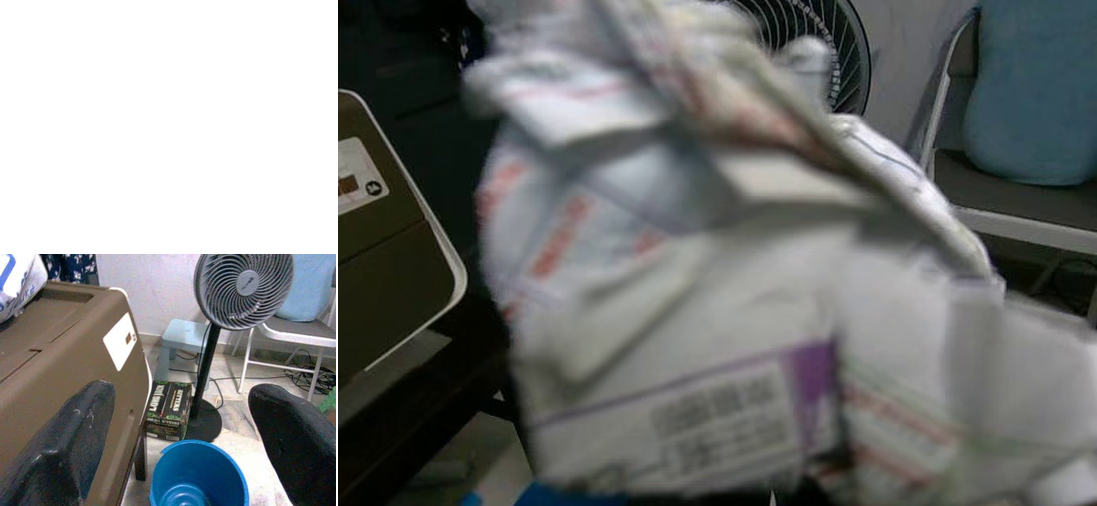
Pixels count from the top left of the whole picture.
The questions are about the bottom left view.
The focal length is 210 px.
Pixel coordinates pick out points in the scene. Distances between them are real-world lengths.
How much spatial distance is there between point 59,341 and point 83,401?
152 millimetres

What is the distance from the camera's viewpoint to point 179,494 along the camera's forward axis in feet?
2.539

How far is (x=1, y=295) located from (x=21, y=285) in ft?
0.149

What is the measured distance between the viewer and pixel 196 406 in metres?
0.978

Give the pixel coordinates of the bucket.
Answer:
(198, 475)

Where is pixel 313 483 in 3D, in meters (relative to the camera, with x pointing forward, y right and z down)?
(0.063, 0.043, 0.031)

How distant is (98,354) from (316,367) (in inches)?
51.57

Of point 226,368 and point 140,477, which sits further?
point 226,368

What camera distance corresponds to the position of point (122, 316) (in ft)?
1.020

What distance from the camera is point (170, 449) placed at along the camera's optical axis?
64.8cm

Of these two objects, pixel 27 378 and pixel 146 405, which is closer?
pixel 27 378

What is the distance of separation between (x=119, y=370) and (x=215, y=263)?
0.409 metres

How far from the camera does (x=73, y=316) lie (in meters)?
0.247

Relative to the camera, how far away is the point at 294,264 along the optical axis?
54.7cm

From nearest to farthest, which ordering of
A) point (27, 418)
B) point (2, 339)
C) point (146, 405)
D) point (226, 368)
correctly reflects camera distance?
point (27, 418)
point (2, 339)
point (146, 405)
point (226, 368)

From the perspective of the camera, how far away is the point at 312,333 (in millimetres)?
1030

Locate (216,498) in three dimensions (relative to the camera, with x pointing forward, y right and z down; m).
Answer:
(0.715, 0.159, 0.398)

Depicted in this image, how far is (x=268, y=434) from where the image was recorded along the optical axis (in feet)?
0.283
